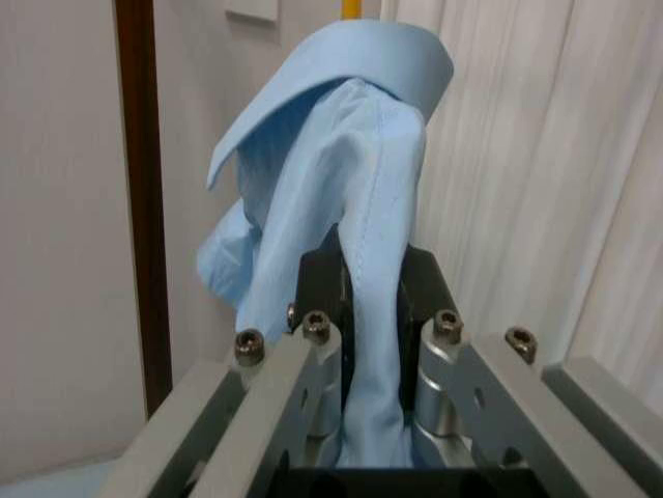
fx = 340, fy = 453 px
Okay, how far behind the point at column 98, row 80 does the point at column 90, row 337 sit in inches? Number only.
Answer:
2.8
What's the depth of the point at column 64, row 27 in this frame in inches? Number only.
Answer:
17.2
Under 30 inches from the camera, the point at column 198, row 143? Answer yes or no.
Answer:
Yes
In this picture, how far from the camera is the point at column 80, row 408 in inches? Number only.
Answer:
21.9
